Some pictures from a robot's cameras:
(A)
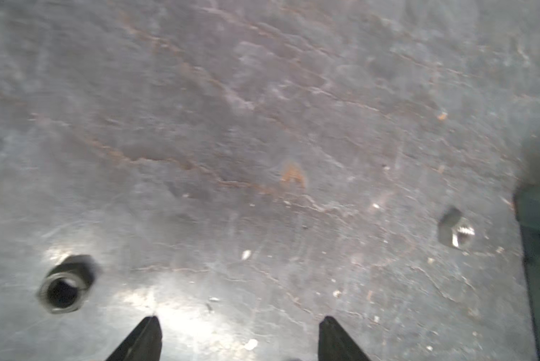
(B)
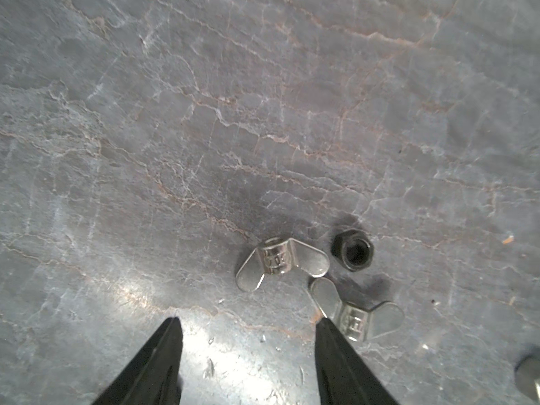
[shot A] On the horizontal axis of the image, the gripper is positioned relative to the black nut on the right.
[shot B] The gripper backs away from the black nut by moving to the left.
